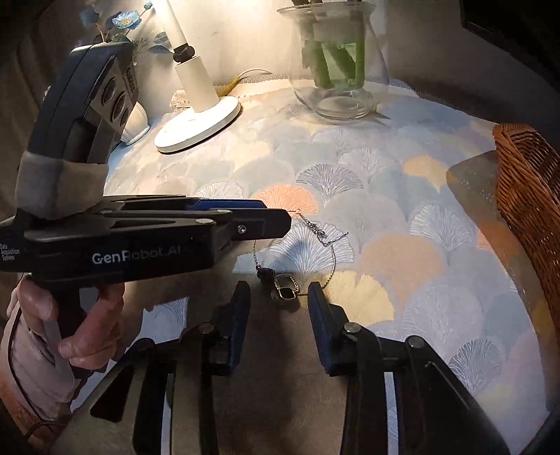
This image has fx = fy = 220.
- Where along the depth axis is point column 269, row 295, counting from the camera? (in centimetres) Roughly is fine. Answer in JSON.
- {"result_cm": 13}
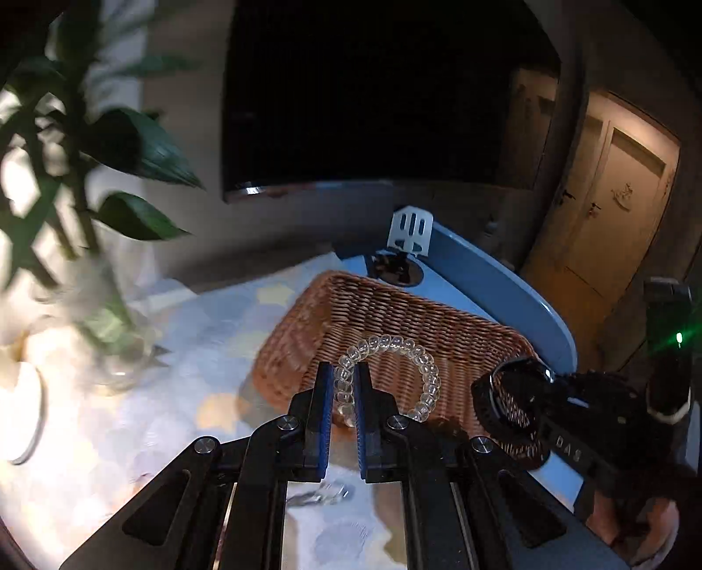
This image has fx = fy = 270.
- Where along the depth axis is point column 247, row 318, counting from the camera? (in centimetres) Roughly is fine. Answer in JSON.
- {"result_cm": 33}
